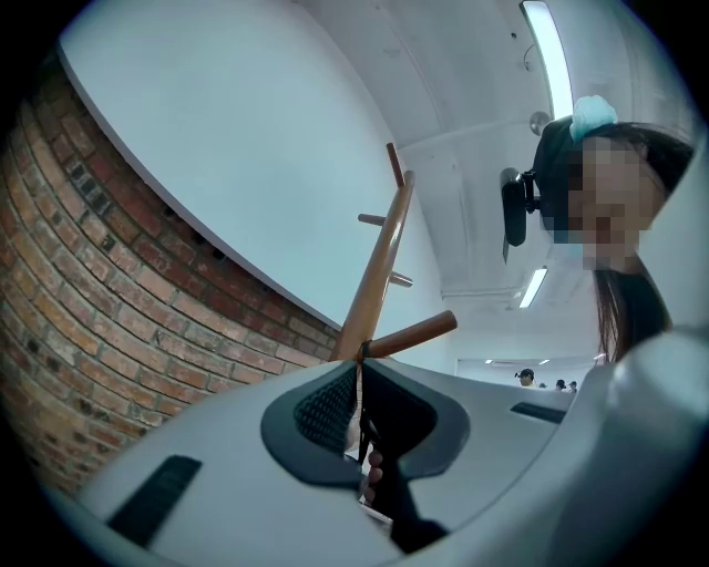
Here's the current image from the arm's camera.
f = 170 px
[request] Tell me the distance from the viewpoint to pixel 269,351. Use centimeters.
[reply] Around 54.2cm.
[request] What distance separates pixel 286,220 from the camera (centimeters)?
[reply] I'd say 49.4cm.
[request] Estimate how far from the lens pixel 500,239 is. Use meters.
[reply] Approximately 1.724m.
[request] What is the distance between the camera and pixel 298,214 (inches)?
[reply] Roughly 20.9in from the viewpoint.
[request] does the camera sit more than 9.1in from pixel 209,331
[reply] Yes
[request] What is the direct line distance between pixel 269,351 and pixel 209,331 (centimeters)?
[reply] Best guess: 21.8cm.
